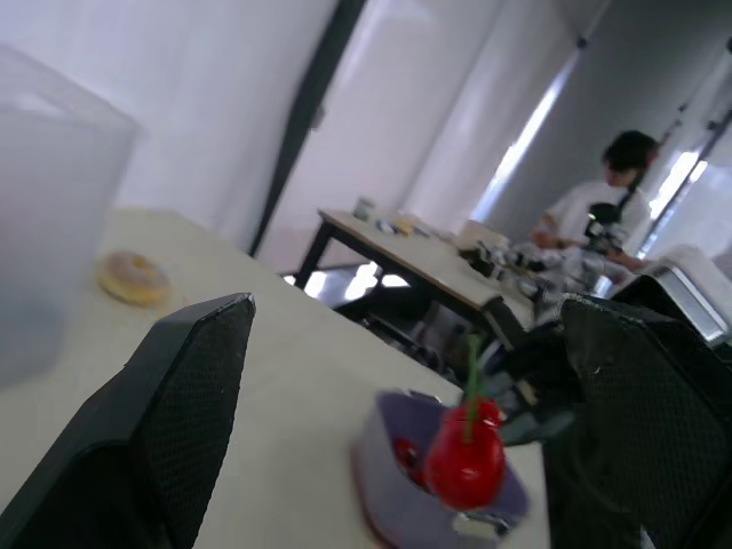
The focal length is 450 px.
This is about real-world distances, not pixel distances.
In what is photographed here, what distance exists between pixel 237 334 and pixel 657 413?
75 mm

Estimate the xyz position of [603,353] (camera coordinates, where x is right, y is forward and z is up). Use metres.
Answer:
(0.044, 0.085, -0.015)

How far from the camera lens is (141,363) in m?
0.066

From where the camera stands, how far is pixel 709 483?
0.061 m

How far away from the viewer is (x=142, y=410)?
58mm

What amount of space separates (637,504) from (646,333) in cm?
2.9

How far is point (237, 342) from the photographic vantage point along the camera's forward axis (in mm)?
90

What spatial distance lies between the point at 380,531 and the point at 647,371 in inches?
14.60

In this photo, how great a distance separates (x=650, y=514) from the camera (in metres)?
0.070

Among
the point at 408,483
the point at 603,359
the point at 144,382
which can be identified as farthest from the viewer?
the point at 408,483

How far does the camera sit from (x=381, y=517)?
1.229ft

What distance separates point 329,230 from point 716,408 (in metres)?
1.401

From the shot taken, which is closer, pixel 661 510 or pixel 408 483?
pixel 661 510

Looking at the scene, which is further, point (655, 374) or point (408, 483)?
point (408, 483)

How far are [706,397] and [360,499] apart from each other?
0.411 meters

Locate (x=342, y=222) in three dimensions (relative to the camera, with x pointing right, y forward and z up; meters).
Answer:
(-0.083, 1.435, 0.164)

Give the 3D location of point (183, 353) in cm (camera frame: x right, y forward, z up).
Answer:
(-2.8, 6.7, -1.2)

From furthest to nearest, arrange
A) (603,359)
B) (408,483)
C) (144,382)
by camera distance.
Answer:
(408,483) > (603,359) > (144,382)

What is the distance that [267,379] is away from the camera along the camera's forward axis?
20.51 inches

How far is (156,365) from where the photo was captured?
65 mm

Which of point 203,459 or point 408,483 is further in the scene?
point 408,483

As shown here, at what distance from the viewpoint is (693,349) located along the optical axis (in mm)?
69
